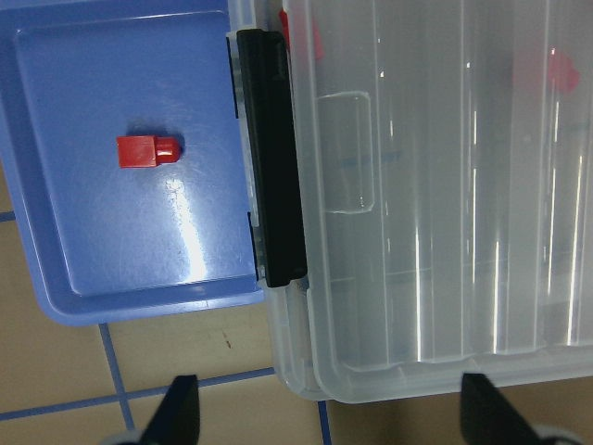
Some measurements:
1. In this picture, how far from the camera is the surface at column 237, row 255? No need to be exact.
About 49 cm.
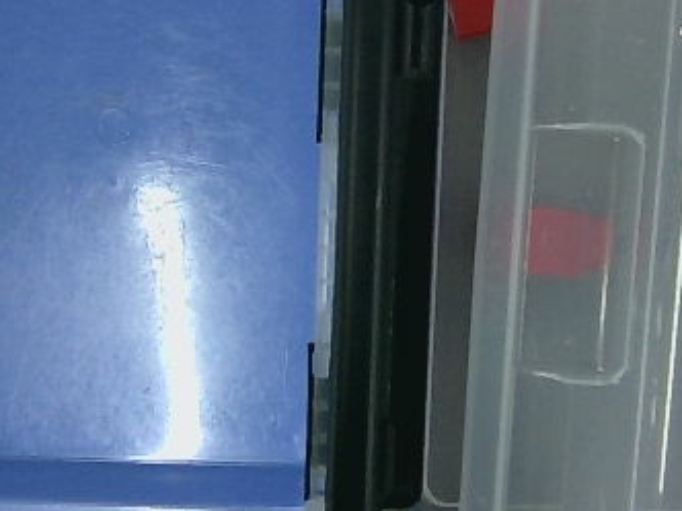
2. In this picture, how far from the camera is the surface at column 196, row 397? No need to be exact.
About 50 cm.
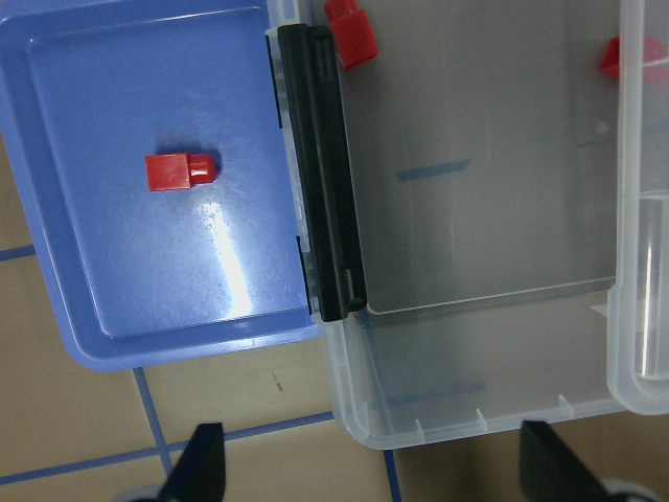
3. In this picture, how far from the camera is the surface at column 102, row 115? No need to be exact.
About 44 cm.
